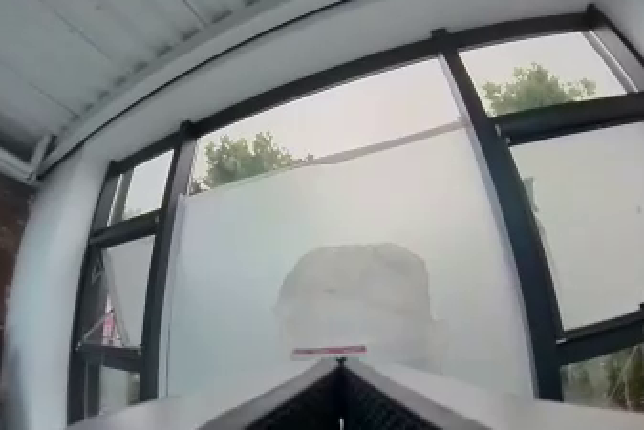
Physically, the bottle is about 25.1 cm in length.
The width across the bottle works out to 14.8 cm.
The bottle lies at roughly 41.1 cm from the camera.
